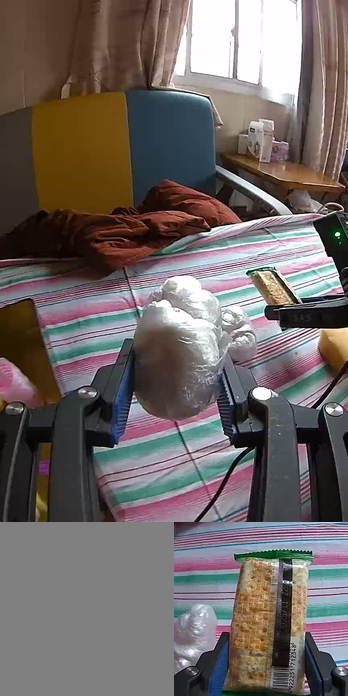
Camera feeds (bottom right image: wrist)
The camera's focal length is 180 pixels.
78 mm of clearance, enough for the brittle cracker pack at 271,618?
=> Yes.
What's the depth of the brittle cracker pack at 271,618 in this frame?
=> Around 4.3 in.
